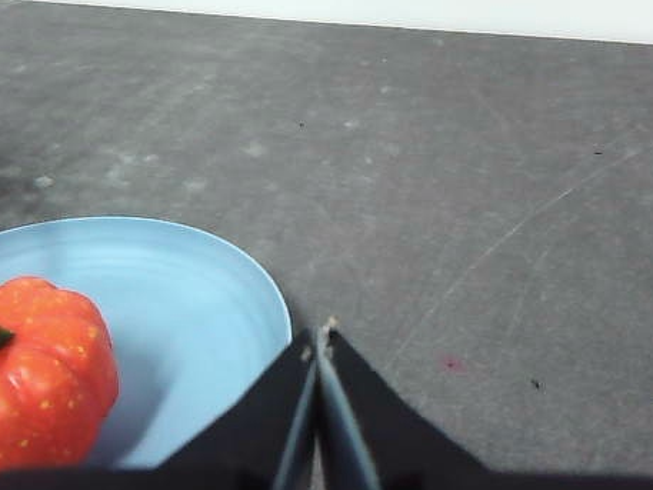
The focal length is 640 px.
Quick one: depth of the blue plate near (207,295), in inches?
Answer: 12.7 in.
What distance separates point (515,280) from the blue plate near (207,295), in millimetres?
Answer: 163 mm.
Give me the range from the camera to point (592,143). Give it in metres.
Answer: 0.484 m.
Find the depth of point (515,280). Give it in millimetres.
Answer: 349 mm.
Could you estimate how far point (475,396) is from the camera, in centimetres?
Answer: 28.3 cm.
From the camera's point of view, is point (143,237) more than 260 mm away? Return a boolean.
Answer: True
